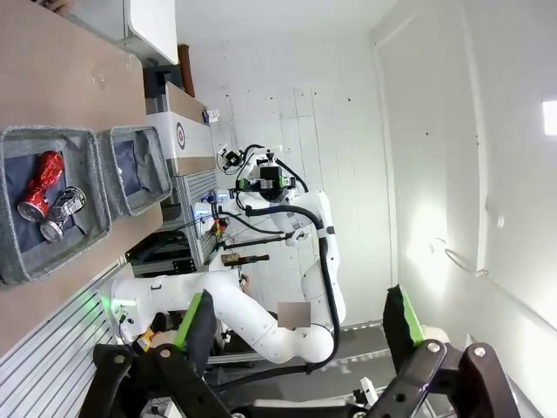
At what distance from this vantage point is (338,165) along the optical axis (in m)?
3.675

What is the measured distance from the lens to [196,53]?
10.837 feet

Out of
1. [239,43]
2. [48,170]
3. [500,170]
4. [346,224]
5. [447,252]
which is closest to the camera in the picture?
[48,170]

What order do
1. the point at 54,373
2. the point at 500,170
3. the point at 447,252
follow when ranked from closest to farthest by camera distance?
the point at 54,373 → the point at 500,170 → the point at 447,252

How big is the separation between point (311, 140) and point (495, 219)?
227.4 centimetres

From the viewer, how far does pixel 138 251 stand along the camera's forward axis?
7.727 ft

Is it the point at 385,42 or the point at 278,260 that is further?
the point at 278,260

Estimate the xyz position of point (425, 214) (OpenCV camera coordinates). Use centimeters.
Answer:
(146.0, 0.2, 296.0)

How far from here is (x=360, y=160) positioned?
366.9 centimetres

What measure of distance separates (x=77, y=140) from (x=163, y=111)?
4.471 feet

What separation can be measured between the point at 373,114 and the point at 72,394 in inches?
149.02

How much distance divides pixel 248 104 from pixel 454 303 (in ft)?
9.914

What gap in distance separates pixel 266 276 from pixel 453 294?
228.5 cm

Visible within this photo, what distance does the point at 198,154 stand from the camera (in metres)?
2.423

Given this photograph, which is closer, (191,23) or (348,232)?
(191,23)

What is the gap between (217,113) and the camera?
3.080 metres

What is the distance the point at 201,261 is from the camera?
2094 mm

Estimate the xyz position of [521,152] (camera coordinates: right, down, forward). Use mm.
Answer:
(1462, -373, 1489)

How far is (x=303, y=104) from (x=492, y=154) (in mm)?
2251

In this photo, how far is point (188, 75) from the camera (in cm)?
312.9

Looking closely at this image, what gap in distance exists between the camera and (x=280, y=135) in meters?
3.572

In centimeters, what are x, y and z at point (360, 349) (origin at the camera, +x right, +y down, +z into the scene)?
(105.6, 178.0, 380.7)

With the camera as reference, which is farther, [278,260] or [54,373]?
[278,260]
